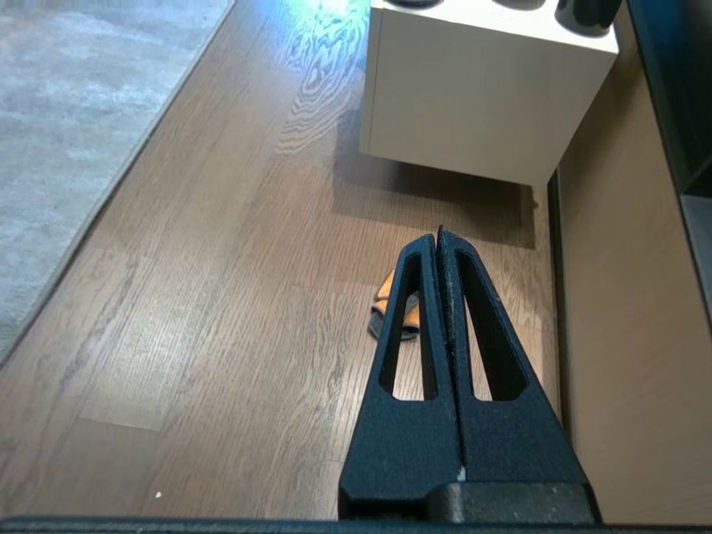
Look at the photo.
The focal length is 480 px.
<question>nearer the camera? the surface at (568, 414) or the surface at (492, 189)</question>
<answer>The surface at (568, 414)</answer>
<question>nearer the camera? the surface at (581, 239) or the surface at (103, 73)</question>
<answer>The surface at (581, 239)</answer>
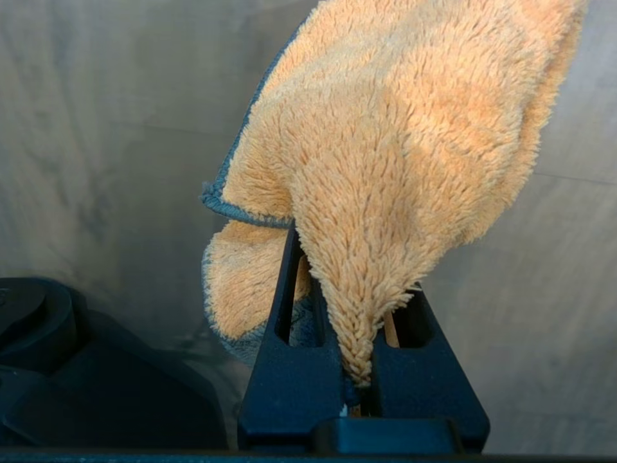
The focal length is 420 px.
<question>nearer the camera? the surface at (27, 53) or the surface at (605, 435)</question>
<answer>The surface at (27, 53)</answer>
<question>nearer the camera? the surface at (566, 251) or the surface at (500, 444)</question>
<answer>The surface at (566, 251)</answer>
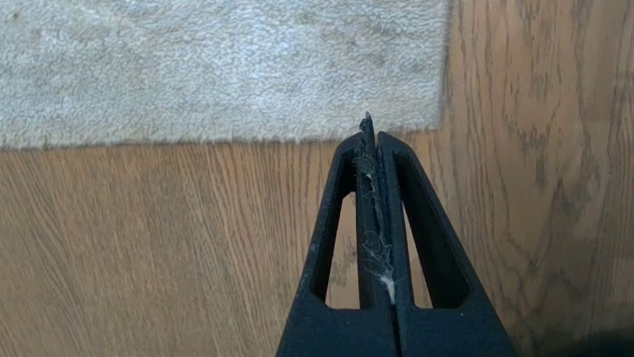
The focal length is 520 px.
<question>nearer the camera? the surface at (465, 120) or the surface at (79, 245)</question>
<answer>The surface at (465, 120)</answer>
